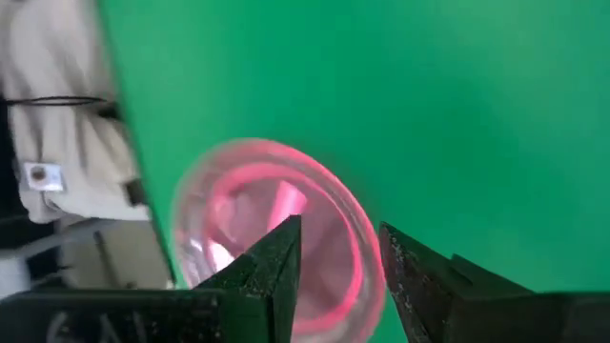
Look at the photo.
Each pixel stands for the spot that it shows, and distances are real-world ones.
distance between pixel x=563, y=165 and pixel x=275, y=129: 15.8 centimeters
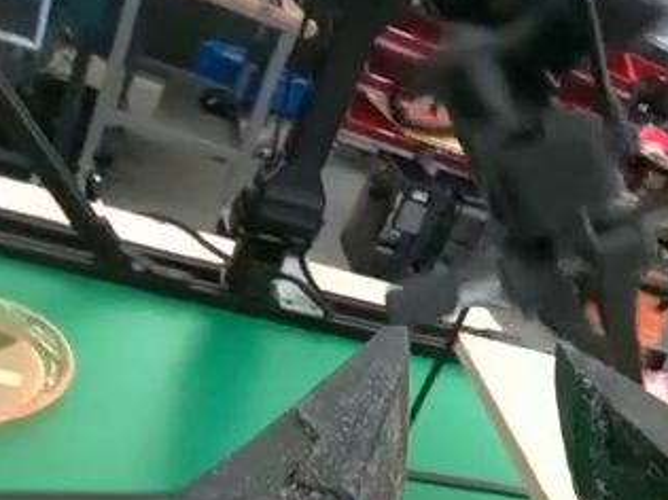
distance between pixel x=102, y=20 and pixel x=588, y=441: 266.8 centimeters
